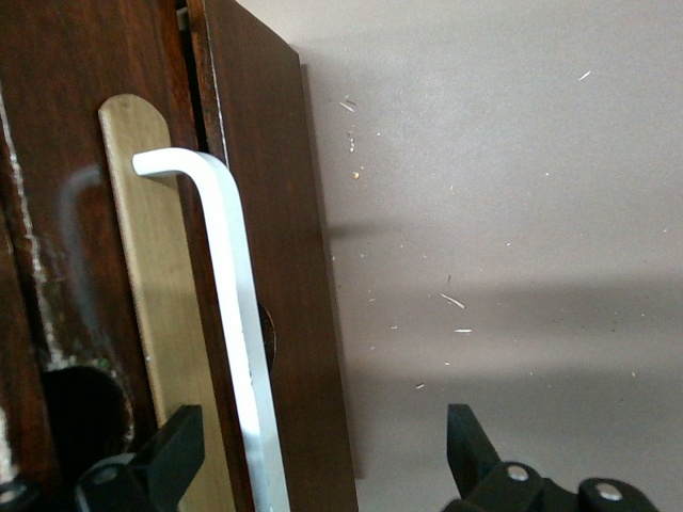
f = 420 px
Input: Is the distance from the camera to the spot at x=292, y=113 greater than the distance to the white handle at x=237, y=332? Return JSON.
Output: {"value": true}
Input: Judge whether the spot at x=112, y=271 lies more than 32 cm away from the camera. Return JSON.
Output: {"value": false}
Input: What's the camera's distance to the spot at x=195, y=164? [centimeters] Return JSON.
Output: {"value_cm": 13.1}
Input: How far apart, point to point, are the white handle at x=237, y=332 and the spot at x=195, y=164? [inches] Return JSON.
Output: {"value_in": 2.2}
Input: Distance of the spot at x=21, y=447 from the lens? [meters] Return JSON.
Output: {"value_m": 0.104}
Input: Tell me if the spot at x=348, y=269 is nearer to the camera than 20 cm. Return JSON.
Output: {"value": false}
